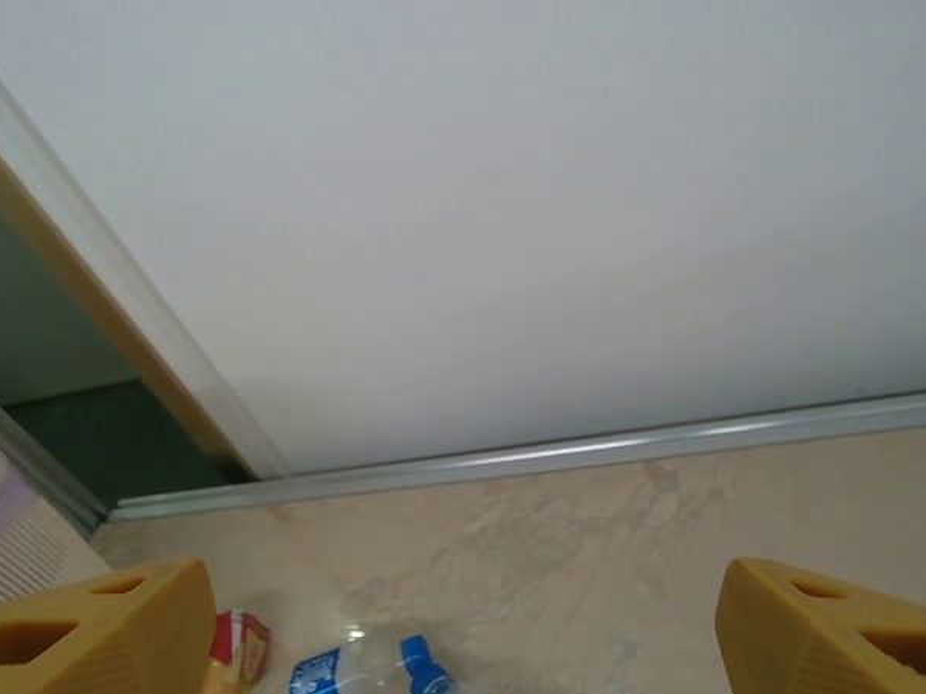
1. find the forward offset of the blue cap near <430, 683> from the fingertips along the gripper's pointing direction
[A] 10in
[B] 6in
A
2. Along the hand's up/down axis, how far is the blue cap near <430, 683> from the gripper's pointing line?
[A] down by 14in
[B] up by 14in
A
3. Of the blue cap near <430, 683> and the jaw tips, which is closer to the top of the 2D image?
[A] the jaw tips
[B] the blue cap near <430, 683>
A
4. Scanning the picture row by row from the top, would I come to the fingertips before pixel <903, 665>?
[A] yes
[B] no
A
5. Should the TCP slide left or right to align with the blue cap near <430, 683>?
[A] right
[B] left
B
